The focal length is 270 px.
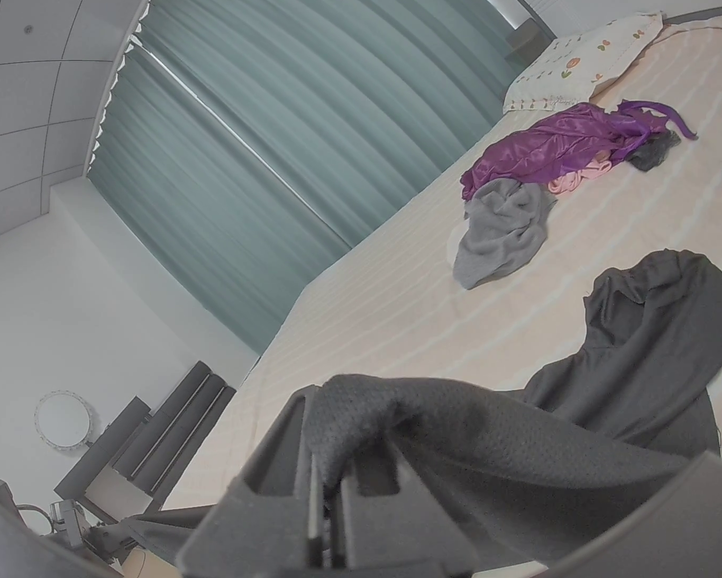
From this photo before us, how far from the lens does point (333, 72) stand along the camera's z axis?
1289 mm

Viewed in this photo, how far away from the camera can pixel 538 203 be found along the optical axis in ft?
1.45

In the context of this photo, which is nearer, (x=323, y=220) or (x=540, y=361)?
(x=540, y=361)

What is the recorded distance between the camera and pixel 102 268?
1.90 meters

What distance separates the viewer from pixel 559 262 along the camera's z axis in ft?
1.20

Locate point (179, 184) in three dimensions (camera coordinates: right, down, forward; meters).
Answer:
(-1.467, -0.825, 1.813)

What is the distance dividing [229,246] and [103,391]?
5.609 feet

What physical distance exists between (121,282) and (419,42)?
10.037 feet

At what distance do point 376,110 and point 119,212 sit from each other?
270.6cm

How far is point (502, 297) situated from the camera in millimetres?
421

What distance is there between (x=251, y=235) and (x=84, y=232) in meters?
1.80

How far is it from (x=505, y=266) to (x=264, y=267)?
6.459 ft

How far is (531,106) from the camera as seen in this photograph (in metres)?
0.81

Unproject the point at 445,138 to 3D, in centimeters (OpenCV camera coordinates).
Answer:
(51.7, -85.0, 143.1)

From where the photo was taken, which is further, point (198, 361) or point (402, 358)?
point (198, 361)

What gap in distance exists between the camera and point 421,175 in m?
1.57

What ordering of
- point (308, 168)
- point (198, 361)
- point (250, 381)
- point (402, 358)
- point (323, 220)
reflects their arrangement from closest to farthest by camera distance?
1. point (402, 358)
2. point (250, 381)
3. point (308, 168)
4. point (323, 220)
5. point (198, 361)

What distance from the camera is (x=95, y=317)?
177.2 centimetres

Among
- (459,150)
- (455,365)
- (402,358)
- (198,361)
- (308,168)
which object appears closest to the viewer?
(455,365)

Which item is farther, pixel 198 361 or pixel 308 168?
pixel 198 361

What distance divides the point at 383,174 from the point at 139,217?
2334mm

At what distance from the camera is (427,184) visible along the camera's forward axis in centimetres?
159.4

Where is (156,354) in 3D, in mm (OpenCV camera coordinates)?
(-1833, 667, 2077)
